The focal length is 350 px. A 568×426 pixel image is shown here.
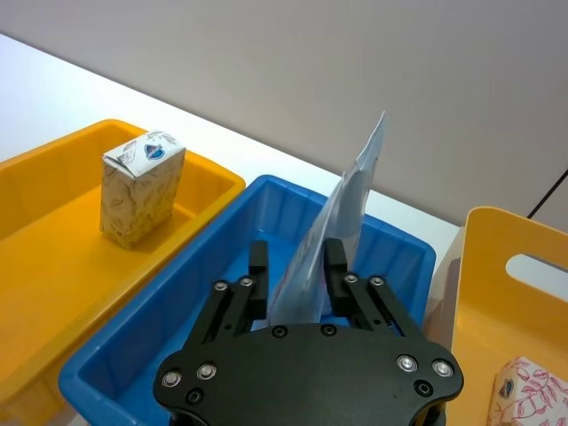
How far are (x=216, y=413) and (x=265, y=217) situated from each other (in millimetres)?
264

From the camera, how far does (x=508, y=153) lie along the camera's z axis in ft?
1.22

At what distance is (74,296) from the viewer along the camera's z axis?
27.0cm

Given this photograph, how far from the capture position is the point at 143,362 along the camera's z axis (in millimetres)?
233

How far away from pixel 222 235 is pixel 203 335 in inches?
5.90

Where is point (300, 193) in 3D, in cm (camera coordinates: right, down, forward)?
(1.4, -1.7, 32.8)

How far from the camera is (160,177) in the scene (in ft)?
0.90

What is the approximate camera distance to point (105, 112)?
47.9 centimetres

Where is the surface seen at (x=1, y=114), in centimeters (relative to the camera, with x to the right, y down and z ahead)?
(-35.7, -12.2, 43.4)

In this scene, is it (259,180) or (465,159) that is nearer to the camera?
(259,180)

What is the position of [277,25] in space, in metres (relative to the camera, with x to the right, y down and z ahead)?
(-0.010, -0.215, 0.399)

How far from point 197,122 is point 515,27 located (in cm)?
38.7

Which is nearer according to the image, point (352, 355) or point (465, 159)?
point (352, 355)

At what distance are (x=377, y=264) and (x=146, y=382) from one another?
0.21 m

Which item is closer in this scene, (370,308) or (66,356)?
(370,308)

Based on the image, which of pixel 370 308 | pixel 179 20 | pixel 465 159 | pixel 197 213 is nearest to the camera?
pixel 370 308

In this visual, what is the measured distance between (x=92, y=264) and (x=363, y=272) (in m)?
0.24

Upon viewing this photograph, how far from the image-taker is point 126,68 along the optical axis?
0.53m

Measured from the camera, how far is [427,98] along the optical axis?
0.38m

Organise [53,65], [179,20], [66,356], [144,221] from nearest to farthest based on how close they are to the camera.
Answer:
[66,356] < [144,221] < [179,20] < [53,65]

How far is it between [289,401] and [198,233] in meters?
0.18

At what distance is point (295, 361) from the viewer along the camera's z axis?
110 mm

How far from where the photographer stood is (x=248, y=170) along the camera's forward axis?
44.8cm
